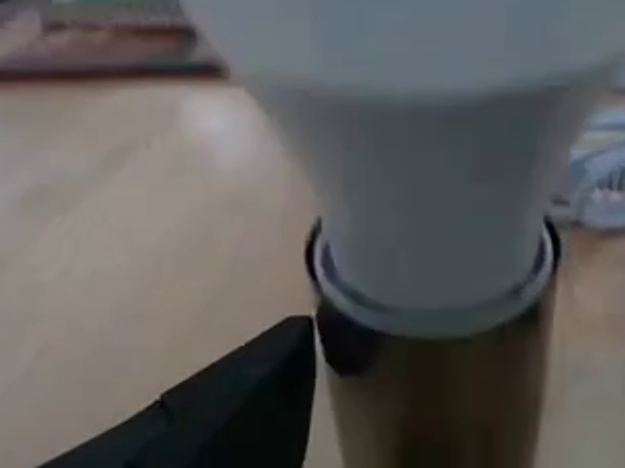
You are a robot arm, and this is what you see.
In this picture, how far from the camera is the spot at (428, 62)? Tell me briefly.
61 mm from the camera.
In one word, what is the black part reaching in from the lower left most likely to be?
Gripper
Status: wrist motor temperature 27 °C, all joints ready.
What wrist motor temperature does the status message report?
27 °C
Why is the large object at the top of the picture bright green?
It isn't green; it is a pale grey or white.
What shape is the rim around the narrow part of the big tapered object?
The rim is round, like a ring.
